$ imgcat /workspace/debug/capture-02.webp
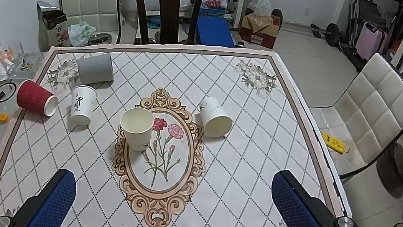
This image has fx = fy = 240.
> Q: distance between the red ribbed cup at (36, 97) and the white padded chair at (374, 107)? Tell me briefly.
Estimated: 136.6cm.
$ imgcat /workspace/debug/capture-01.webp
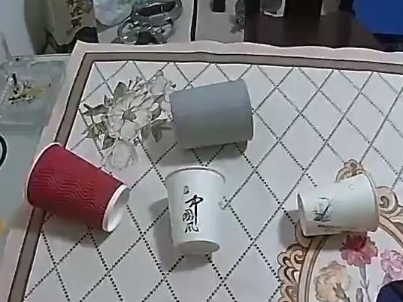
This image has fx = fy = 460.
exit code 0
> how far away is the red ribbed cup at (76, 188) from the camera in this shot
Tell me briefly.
Maybe 53.4cm.
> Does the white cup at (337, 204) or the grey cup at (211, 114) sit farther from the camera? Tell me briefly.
It would be the grey cup.
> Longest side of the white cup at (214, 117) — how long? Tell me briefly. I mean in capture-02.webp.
Around 10.4cm long.
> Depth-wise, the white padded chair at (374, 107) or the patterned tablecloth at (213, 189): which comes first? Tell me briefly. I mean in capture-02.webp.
The patterned tablecloth, by the look of it.
